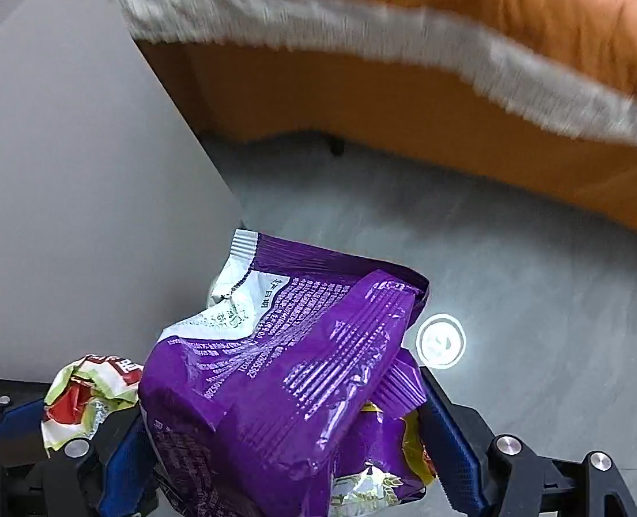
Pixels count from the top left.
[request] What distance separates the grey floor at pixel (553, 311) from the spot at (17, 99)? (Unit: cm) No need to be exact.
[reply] Looks like 86 centimeters.
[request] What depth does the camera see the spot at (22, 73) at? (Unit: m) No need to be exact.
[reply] Its depth is about 0.16 meters.
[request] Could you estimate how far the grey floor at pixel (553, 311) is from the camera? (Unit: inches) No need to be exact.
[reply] 24 inches, roughly.
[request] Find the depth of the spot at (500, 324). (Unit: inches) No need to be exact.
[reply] Roughly 24 inches from the viewpoint.
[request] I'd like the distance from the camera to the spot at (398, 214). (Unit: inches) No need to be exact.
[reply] It's roughly 28 inches from the lens.
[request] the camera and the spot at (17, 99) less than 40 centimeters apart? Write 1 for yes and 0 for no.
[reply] 1
